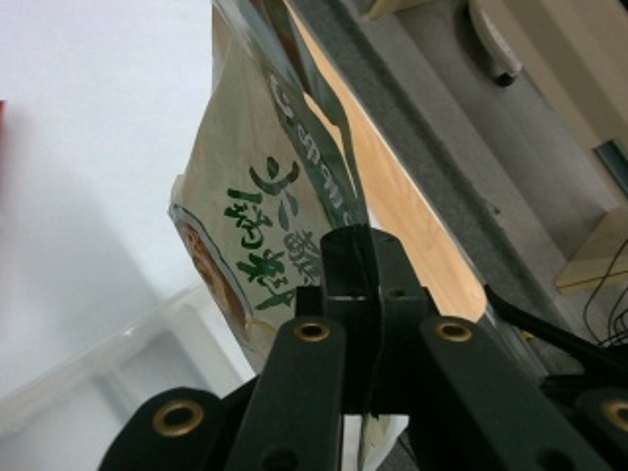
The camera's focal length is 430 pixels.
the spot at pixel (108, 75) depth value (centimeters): 34.4
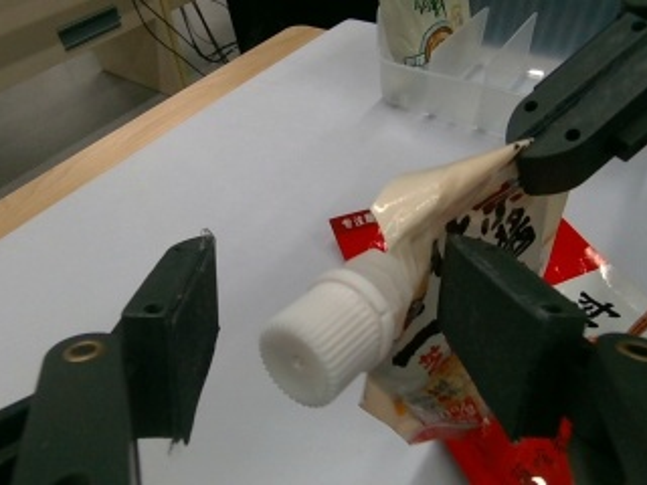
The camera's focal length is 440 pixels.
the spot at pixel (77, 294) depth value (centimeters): 30.7
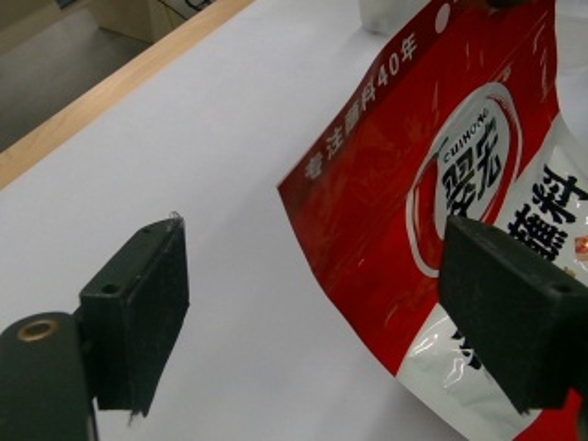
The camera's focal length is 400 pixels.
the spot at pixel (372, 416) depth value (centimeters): 20.5
